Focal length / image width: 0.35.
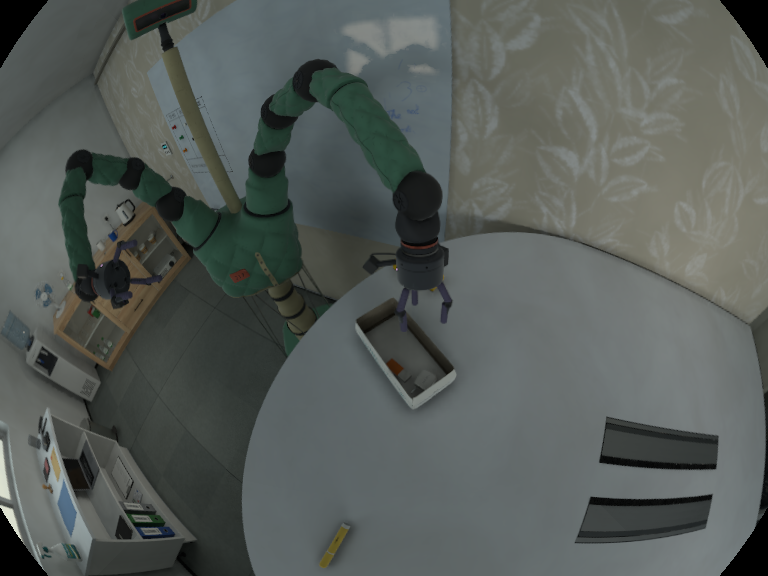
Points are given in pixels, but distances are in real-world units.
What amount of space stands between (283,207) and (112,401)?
9.533 ft

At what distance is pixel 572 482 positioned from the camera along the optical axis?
36.2 cm

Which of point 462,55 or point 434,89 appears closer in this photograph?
point 462,55

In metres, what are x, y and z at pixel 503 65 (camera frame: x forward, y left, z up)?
(0.474, -0.312, 0.581)

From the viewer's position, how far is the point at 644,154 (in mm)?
426

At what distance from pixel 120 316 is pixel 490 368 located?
322.8cm

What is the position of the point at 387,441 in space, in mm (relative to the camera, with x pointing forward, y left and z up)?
(487, -7, -317)

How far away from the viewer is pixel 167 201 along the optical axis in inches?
23.83

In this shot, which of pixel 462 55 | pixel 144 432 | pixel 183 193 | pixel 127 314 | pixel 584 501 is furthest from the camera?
pixel 127 314

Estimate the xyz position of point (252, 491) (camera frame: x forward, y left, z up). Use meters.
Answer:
(0.421, 0.293, -0.454)

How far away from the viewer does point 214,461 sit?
1.293m

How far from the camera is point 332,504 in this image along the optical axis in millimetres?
409

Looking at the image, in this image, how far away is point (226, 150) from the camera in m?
1.147

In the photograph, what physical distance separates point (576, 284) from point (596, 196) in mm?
294

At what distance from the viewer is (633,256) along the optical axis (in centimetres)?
67.0

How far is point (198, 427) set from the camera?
1.439 meters

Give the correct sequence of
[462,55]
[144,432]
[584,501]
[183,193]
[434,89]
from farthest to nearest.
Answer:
[144,432]
[183,193]
[434,89]
[462,55]
[584,501]

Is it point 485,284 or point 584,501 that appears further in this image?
point 485,284

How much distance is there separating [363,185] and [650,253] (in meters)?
1.162

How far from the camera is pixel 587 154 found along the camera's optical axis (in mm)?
542

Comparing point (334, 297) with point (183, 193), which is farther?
point (334, 297)

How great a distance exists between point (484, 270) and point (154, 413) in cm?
260.6

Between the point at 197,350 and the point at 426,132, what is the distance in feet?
7.489
